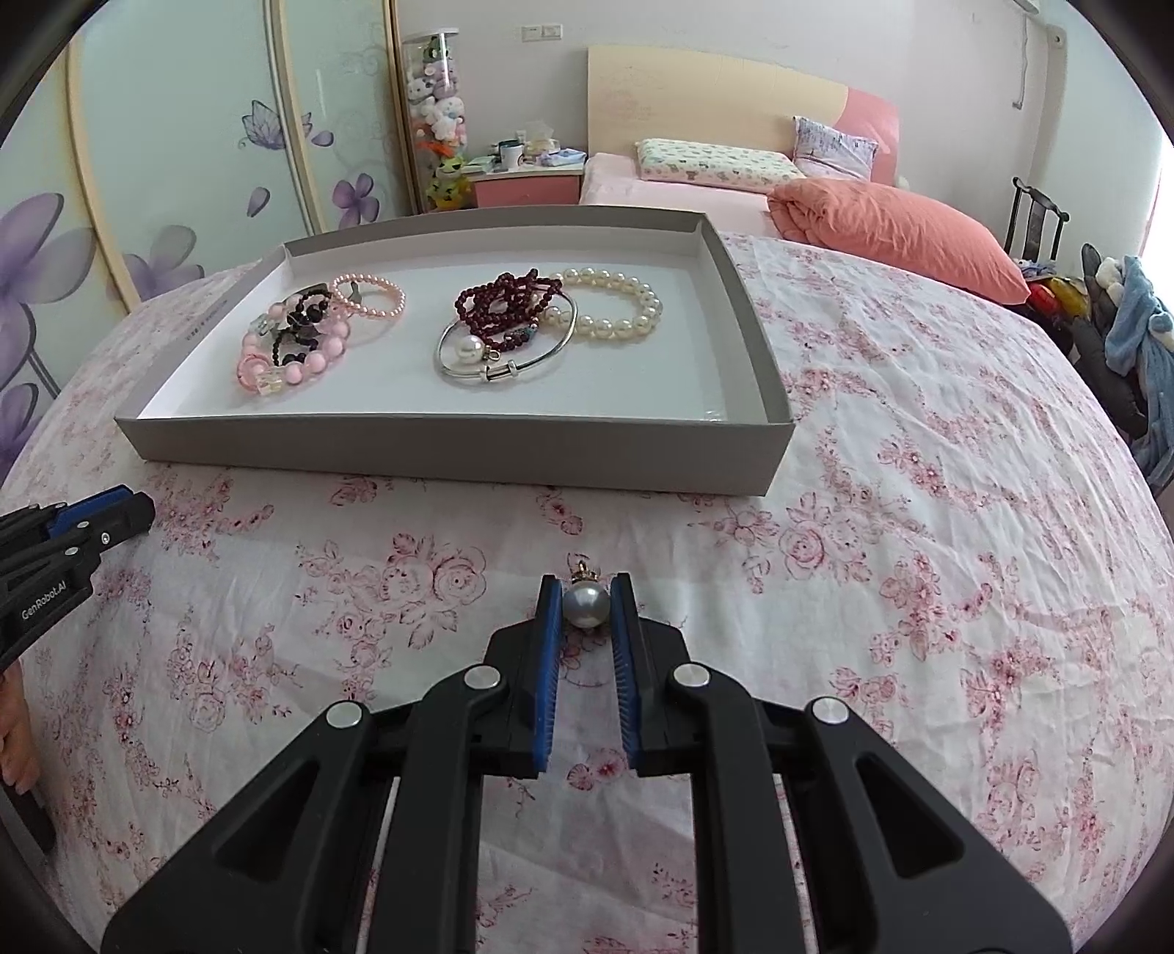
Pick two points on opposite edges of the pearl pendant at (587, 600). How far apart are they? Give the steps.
Physical size ≈ 1.5 cm
Opposite edges: (575, 626), (598, 579)
Apparent size = √((598 − 575)² + (626 − 579)²) = 52 px
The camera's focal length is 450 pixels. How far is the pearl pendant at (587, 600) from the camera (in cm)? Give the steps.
Depth = focal length × physical size ÷ apparent size = 450 × 1.5 ÷ 52 = 13.0 cm
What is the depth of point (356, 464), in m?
0.150
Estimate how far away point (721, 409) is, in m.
0.177
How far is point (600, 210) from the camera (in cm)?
26.0
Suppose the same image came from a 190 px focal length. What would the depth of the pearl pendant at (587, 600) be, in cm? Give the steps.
Depth = focal length × physical size ÷ apparent size = 190 × 1.5 ÷ 52 = 5.5 cm
